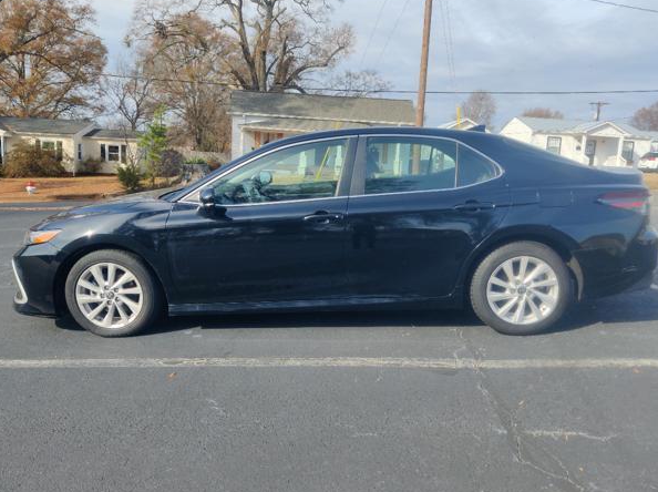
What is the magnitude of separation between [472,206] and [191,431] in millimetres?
2661

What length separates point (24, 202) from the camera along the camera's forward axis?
23.0 metres

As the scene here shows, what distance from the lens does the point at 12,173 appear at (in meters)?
37.0

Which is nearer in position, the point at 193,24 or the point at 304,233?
the point at 304,233

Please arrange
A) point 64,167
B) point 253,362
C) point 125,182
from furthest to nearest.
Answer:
point 64,167, point 125,182, point 253,362

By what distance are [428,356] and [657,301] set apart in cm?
283

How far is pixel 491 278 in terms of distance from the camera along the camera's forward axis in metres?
4.44

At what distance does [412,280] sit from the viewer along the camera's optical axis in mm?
4441

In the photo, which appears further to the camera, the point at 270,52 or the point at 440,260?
the point at 270,52

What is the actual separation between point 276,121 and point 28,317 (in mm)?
24032

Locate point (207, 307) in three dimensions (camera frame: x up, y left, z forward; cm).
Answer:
(-49, 97, 449)

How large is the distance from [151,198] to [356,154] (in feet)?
5.88

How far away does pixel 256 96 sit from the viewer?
101ft

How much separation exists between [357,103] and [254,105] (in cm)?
572

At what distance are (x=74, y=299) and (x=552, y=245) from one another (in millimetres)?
3873

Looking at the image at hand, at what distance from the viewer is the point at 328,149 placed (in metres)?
4.55

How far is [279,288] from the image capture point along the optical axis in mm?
4449

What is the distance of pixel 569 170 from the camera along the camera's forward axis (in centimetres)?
461

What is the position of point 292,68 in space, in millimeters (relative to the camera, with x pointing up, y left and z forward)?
(14264, 2888, 44927)

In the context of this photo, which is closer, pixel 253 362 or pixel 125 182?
pixel 253 362

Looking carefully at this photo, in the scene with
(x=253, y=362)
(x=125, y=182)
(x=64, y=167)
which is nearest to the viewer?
(x=253, y=362)

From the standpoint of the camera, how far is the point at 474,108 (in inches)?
2574

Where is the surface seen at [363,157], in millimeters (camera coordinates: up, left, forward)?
(706, -280, 4483)
